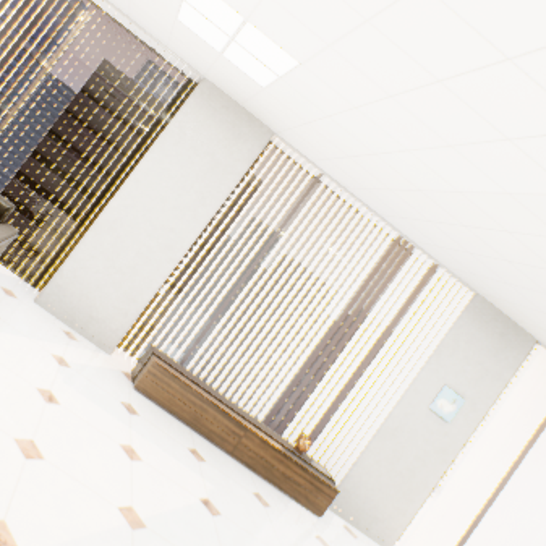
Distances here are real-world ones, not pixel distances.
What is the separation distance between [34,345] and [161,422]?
140 centimetres

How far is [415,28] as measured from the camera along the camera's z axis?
247 centimetres

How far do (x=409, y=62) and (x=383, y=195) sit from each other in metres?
2.57

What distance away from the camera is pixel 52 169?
56.2m

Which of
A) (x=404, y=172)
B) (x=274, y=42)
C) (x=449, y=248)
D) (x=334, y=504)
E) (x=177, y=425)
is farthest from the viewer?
(x=334, y=504)

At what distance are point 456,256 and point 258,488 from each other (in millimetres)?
3033

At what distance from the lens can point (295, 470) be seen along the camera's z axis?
5.80m

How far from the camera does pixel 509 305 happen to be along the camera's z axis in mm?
6240

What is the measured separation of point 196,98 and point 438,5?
138 inches

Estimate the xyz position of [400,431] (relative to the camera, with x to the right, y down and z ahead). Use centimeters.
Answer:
(138, 175, 666)

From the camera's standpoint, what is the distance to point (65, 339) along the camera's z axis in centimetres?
496

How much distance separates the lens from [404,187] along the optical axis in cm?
471

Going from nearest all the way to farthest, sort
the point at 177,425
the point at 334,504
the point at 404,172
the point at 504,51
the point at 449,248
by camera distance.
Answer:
the point at 504,51, the point at 404,172, the point at 177,425, the point at 449,248, the point at 334,504

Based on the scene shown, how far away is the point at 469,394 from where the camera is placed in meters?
6.82

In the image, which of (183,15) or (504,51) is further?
(183,15)

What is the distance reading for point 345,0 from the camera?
2566 mm

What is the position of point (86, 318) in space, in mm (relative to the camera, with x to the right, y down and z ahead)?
(-2007, 468, 5404)

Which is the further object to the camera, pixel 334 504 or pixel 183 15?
pixel 334 504

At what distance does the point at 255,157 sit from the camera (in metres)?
5.61

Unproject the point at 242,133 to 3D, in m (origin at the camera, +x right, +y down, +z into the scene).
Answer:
(-0.35, -1.54, 5.52)

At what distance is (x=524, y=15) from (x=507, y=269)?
3.37 meters

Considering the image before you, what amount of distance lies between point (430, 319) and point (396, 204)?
2139 mm

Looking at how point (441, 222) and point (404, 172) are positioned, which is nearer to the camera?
point (404, 172)
